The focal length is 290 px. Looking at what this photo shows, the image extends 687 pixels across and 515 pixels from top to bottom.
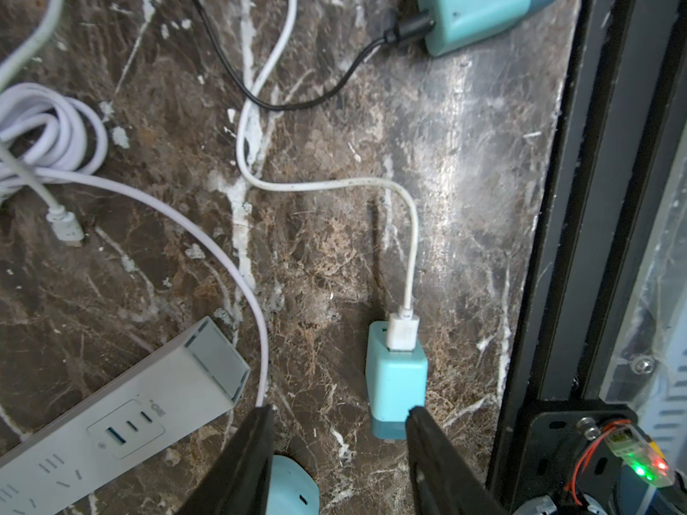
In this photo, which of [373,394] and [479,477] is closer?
[373,394]

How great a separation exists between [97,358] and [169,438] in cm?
7.1

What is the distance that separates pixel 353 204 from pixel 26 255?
187 mm

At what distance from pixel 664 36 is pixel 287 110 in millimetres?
175

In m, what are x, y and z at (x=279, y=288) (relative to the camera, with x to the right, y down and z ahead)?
(-0.038, 0.017, 0.169)

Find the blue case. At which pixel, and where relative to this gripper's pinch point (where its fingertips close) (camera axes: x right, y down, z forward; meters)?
(293, 489), offset (-0.032, 0.094, 0.096)

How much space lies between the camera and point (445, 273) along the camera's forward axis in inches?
6.64

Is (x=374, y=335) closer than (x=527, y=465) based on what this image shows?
Yes

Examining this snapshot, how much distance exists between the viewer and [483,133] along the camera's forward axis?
0.146 meters

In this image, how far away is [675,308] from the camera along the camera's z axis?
0.172m

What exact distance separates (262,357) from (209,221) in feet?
0.255

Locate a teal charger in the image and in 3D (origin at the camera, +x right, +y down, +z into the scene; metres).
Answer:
[396,379], at (0.026, 0.056, 0.142)

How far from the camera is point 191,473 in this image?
21.3cm

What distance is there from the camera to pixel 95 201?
152 mm

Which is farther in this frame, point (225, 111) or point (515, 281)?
point (515, 281)

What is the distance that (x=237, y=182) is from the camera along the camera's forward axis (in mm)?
151

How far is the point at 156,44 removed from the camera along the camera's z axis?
0.431 feet

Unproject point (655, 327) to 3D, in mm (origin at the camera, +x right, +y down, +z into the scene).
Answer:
(187, 39, 176)

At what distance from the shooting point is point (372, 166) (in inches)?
5.89
